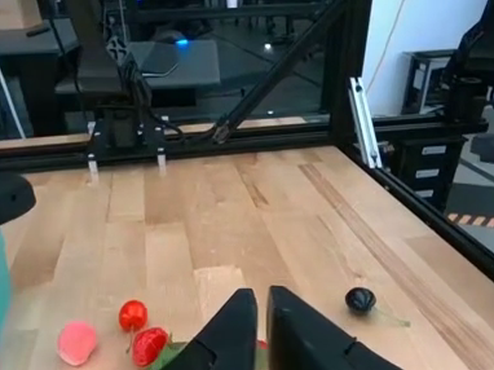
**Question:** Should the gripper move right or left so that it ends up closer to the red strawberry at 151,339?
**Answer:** Left.

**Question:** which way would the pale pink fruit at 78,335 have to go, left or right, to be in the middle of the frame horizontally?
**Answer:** Right.

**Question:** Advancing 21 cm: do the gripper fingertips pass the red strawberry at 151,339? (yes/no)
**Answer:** Yes.

